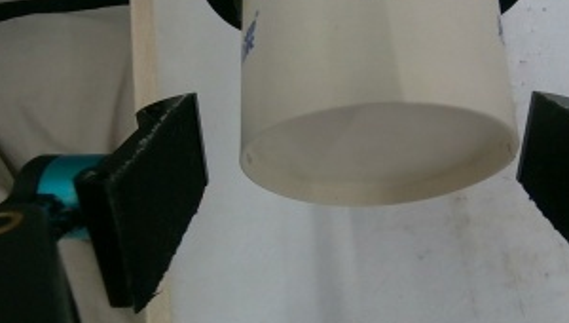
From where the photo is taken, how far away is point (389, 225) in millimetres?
200

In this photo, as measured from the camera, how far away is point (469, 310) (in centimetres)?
19.1

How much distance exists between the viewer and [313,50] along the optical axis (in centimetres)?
6.4

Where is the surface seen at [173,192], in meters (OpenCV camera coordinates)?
(-0.022, 0.006, 0.087)

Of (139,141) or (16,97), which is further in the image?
(16,97)

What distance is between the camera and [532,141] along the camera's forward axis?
88mm

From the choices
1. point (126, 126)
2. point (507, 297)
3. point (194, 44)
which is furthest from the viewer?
point (126, 126)

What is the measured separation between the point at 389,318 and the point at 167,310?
4.04 inches

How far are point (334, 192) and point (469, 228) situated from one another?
0.122 m

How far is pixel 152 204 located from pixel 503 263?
0.178 metres

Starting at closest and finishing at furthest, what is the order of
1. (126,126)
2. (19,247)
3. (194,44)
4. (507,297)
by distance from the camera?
(19,247) < (507,297) < (194,44) < (126,126)

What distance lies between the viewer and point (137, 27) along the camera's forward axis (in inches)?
8.96

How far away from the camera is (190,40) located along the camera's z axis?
224 mm

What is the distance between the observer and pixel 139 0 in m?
0.230

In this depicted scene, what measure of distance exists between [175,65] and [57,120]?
8.07 inches

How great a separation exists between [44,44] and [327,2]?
39.1 cm

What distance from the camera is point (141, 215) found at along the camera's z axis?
76 mm

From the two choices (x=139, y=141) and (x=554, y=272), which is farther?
(x=554, y=272)

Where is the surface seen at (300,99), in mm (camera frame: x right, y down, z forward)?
(3, -10, 64)

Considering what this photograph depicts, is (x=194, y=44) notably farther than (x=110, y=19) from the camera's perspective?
No

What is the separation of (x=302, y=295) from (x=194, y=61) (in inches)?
5.13

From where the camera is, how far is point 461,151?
0.080 meters

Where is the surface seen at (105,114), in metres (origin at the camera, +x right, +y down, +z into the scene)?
(-0.153, -0.041, 0.372)
